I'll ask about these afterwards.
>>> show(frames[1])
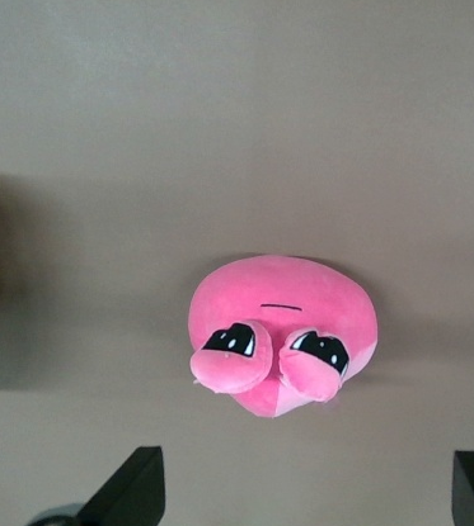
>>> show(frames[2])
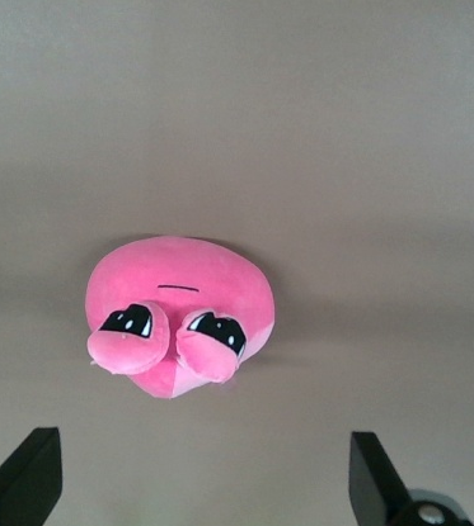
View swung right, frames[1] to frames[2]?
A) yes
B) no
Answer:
A) yes
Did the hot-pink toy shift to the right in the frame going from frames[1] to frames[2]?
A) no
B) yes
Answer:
A) no
